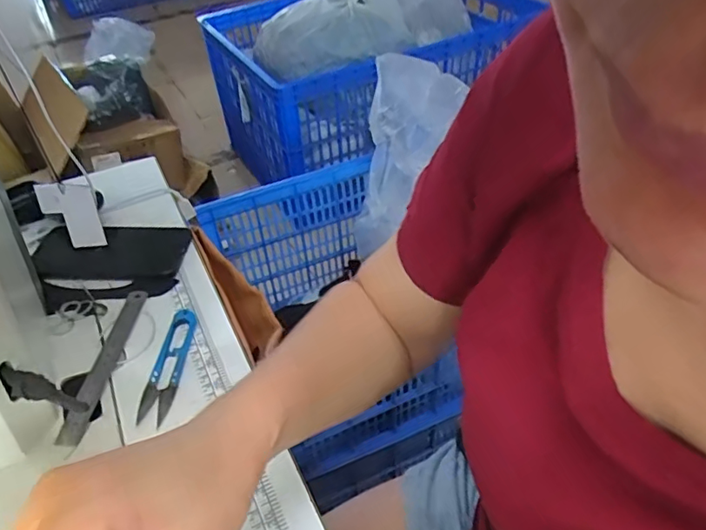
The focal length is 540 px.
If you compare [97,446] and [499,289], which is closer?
[499,289]

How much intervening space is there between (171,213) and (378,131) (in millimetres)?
423

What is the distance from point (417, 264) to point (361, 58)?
1311 millimetres

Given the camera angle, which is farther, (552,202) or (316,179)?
(316,179)

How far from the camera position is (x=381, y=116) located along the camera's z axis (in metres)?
0.88

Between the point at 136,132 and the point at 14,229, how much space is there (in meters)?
1.12

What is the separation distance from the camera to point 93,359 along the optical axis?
472 mm

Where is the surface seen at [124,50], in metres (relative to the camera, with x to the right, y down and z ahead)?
(-0.696, -0.655, 1.650)

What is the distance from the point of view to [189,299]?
52.3 centimetres

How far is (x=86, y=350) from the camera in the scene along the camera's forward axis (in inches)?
18.80

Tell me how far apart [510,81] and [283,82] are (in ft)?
4.39

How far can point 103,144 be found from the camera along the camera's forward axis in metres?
1.46

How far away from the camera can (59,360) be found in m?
0.46

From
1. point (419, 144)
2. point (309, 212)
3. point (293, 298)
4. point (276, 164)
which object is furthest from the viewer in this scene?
point (276, 164)

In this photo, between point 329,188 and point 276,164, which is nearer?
point 329,188

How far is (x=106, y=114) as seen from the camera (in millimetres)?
1498

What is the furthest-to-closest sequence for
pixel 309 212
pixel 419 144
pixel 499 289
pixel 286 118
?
pixel 286 118, pixel 309 212, pixel 419 144, pixel 499 289

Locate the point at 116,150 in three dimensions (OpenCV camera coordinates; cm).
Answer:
(-64.9, -31.3, 147.9)

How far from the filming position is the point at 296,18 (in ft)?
5.19

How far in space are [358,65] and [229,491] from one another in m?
1.47

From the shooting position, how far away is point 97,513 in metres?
0.17

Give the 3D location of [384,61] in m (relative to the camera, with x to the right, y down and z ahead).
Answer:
(0.050, -0.324, 0.873)

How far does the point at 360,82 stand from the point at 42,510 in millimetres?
1515
